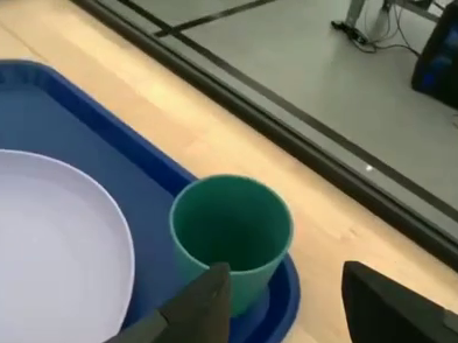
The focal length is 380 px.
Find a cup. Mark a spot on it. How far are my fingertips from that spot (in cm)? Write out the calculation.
Where the fingertips would meet: at (285, 276), depth ≈ 10.9 cm
Cup: at (231, 237), depth ≈ 29.5 cm
Forward = object depth - fingertip depth = 29.5 - 10.9 = 18.6 cm
Right of the fingertips ≈ -2.5 cm
Down from the fingertips ≈ 0.1 cm
Straight-line distance = sqrt(forward^2 + right^2 + down^2) = sqrt(18.6^2 + (-2.5)^2 + 0.1^2) = 18.8 cm
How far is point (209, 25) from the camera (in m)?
2.363
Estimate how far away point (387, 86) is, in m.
2.220
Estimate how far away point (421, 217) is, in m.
0.380
